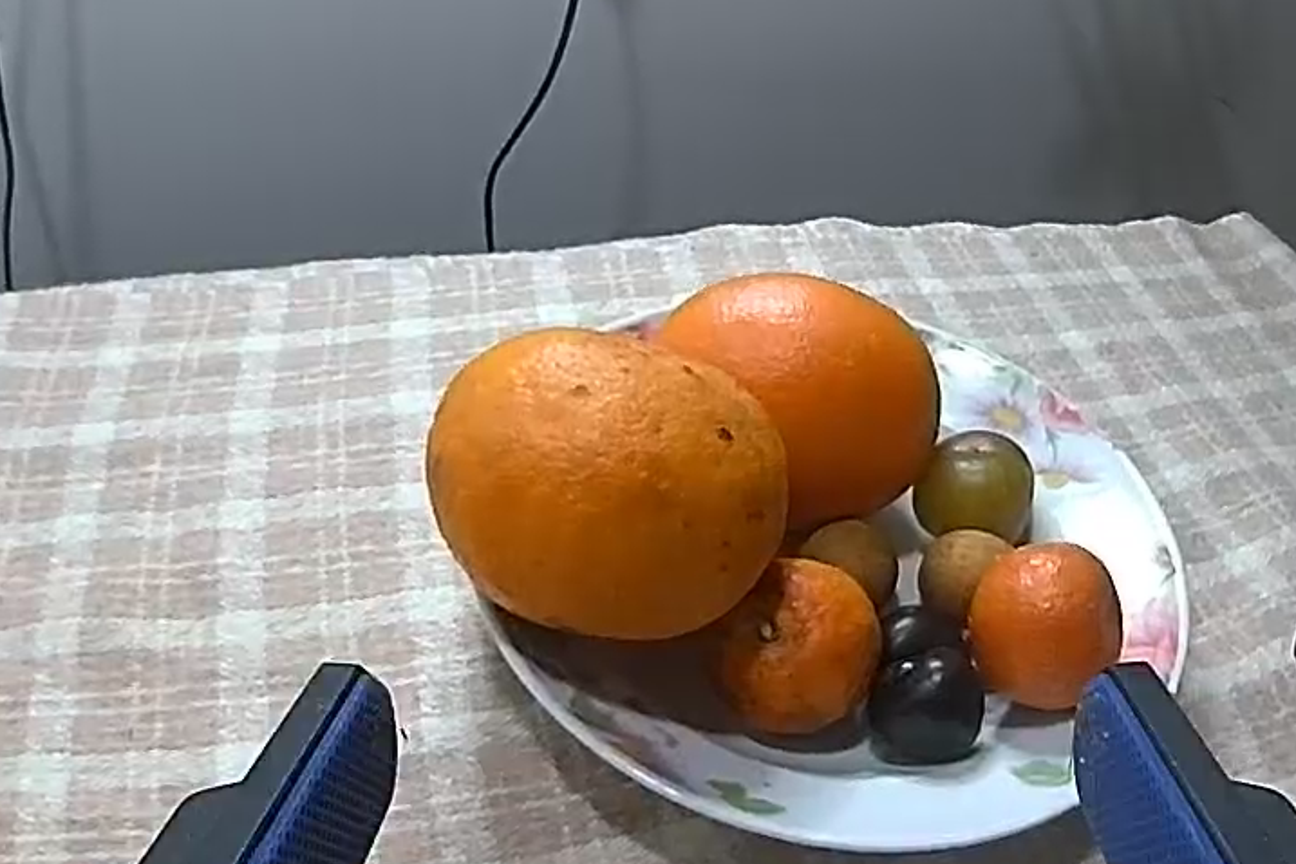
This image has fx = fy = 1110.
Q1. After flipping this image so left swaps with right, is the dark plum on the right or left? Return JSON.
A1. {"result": "left"}

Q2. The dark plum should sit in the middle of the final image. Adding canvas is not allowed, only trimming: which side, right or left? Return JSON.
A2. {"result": "left"}

